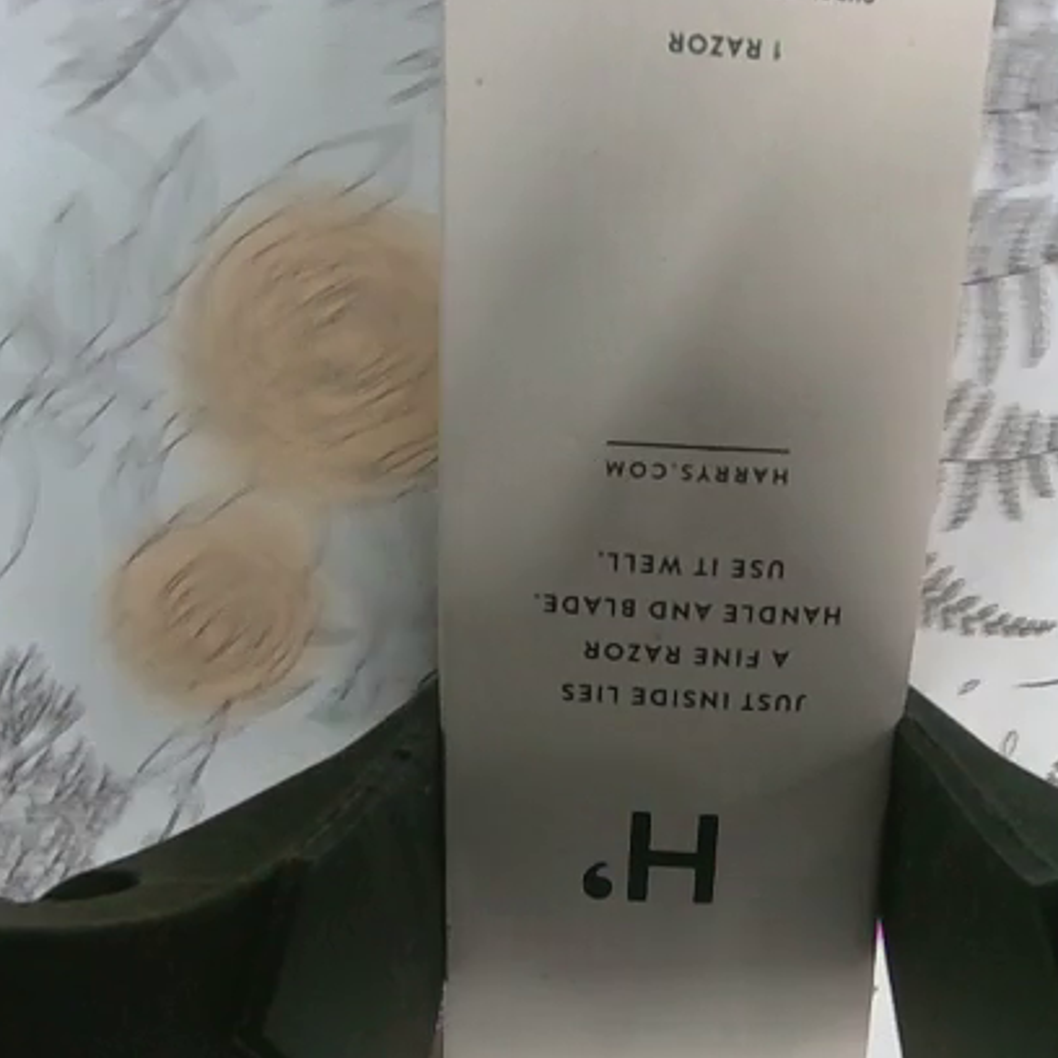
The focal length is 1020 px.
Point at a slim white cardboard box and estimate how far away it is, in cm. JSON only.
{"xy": [714, 123], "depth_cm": 10.3}
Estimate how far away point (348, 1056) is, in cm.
8.5
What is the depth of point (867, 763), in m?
0.120
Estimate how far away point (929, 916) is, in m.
0.099
